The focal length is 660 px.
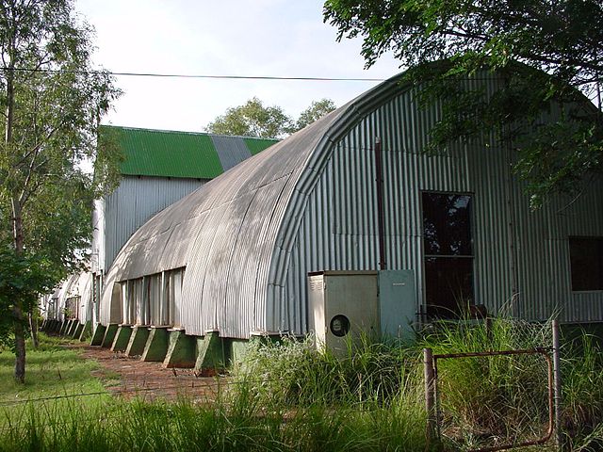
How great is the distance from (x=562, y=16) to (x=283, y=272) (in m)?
6.17

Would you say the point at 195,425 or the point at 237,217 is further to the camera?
the point at 237,217

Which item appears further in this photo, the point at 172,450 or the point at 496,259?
the point at 496,259

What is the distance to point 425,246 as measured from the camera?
42.1ft

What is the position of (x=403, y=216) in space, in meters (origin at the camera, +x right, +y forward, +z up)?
(1.96, 12.60, 0.19)

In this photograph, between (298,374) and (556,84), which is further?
(556,84)

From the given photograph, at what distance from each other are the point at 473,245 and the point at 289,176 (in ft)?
13.2

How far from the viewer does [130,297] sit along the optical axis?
23.1 metres

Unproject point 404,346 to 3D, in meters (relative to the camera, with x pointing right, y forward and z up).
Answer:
(1.60, 10.22, -1.87)

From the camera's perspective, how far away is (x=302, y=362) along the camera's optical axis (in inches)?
354

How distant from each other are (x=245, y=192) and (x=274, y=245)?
3.56 meters

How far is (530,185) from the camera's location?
1045 centimetres

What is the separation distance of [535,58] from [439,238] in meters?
3.85

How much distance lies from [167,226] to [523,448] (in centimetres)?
1621

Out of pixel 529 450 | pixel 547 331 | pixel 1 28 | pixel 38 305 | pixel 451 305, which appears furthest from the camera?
pixel 1 28

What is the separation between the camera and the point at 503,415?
7.31 meters

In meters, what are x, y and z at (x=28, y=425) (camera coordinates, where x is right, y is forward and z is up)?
(-2.23, 5.37, -1.63)

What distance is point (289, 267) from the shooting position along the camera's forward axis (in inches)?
446

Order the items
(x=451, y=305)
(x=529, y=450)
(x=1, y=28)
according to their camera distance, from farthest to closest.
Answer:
1. (x=1, y=28)
2. (x=451, y=305)
3. (x=529, y=450)

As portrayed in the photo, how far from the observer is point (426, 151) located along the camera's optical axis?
1271cm

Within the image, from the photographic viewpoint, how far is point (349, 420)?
6.05 m

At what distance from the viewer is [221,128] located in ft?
187

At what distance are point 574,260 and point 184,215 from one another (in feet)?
36.4
